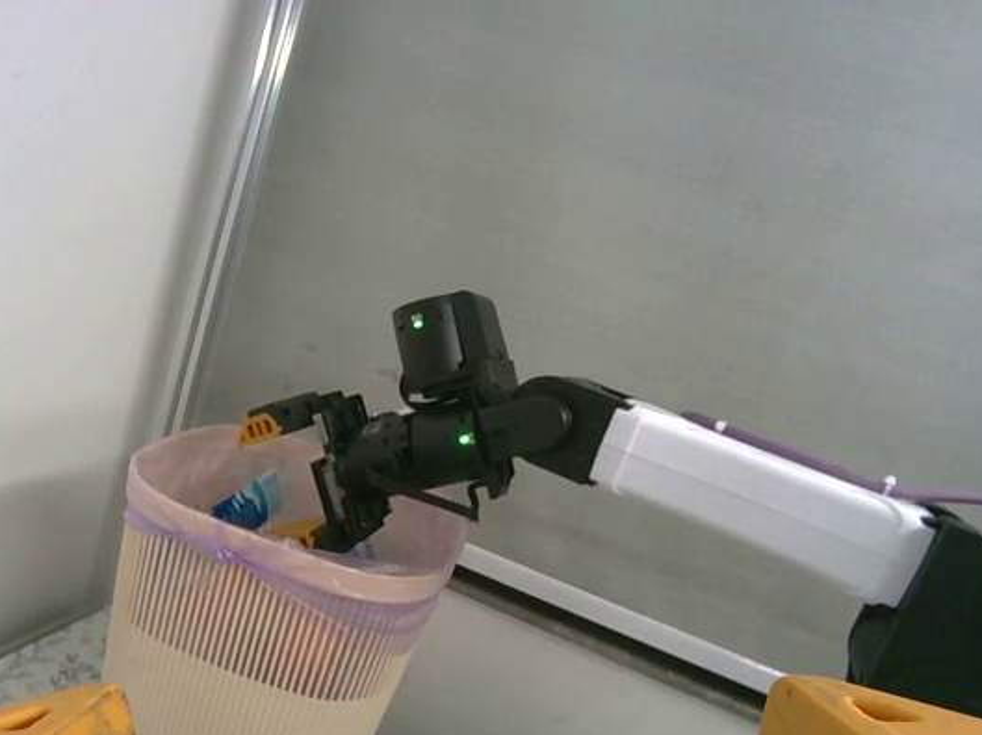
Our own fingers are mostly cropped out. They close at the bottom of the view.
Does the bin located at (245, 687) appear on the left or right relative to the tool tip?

Left.

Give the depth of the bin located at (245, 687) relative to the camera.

Roughly 493 mm.

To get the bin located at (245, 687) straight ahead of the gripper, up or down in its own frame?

Down.

